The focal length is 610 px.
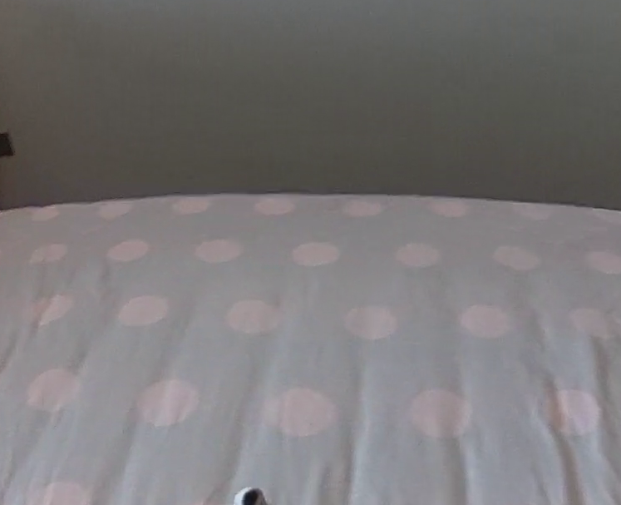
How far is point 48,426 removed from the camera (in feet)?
2.101

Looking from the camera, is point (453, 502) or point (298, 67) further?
point (298, 67)

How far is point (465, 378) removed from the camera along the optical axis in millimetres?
686

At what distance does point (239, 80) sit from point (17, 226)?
88.8 cm

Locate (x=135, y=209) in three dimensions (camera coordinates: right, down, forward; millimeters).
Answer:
(-323, -87, 1127)

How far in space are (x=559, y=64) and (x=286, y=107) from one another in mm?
815

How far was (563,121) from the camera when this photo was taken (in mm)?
1717

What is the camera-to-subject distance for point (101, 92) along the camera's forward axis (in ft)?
6.129

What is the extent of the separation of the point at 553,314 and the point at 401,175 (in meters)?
1.125

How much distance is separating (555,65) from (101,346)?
1.482m

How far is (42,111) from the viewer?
1.930 meters

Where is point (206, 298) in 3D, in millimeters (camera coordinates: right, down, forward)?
(-143, 62, 848)

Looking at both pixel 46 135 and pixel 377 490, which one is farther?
pixel 46 135

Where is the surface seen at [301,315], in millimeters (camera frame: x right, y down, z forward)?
(-12, 82, 806)

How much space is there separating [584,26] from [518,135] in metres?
0.396

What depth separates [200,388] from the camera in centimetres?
68.8

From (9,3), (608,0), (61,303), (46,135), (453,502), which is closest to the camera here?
(453,502)

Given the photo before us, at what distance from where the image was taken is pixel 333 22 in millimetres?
1685

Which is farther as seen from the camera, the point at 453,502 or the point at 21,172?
the point at 21,172

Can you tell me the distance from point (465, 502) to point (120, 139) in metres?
1.704

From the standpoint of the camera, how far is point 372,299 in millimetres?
831

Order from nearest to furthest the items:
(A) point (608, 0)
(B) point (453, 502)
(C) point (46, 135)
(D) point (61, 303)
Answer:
(B) point (453, 502)
(D) point (61, 303)
(A) point (608, 0)
(C) point (46, 135)

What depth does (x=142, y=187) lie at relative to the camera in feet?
6.597
